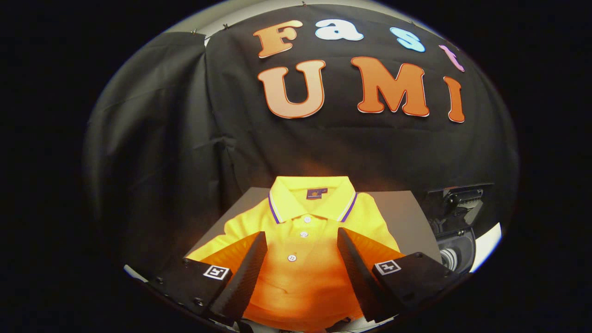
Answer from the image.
The grey table at 397,208 appears at a camera distance of 25.5 cm.
Looking at the yellow polo shirt at 300,222 and the small square marker at 216,272, the camera sits closer to the small square marker.
The point at 221,230 is at a depth of 23.4 cm.
Looking at the point at 304,248 and the point at 270,131, the camera sits closer to the point at 304,248.
From the camera's viewpoint, the farther of the point at 230,188 and the point at 387,207 is the point at 230,188.
The camera sees the point at 354,96 at a depth of 56.6 cm.
The point at 308,283 is at a depth of 11.8 cm.
